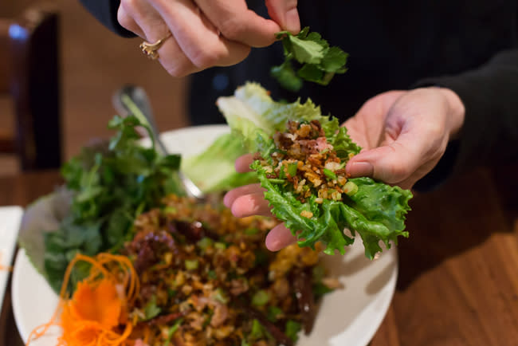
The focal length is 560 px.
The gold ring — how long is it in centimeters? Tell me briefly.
I'd guess 2.0 centimeters.

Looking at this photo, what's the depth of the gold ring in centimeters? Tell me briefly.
The camera is 33.0 centimeters from the gold ring.

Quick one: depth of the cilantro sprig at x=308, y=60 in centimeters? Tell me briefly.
That's 35.1 centimeters.

